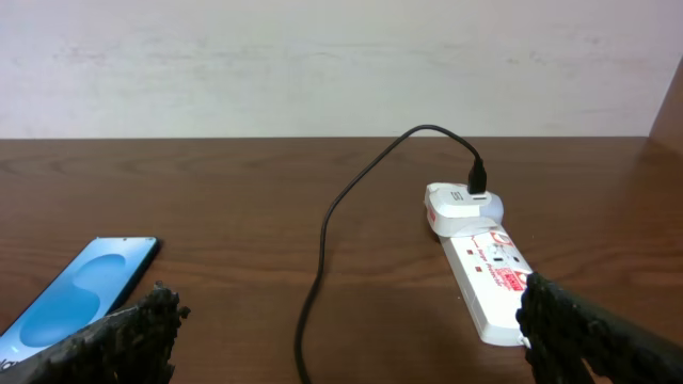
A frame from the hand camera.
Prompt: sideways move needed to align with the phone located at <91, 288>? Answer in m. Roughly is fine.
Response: left by 0.22 metres

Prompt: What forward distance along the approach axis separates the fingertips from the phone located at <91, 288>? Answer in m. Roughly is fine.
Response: roughly 0.17 metres

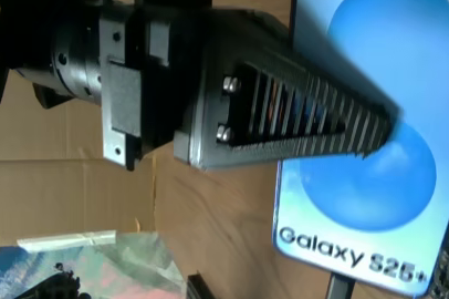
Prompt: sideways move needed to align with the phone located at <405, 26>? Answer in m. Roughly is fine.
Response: right by 0.06 metres

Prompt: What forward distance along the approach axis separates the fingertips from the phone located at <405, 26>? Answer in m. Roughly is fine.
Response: roughly 0.06 metres

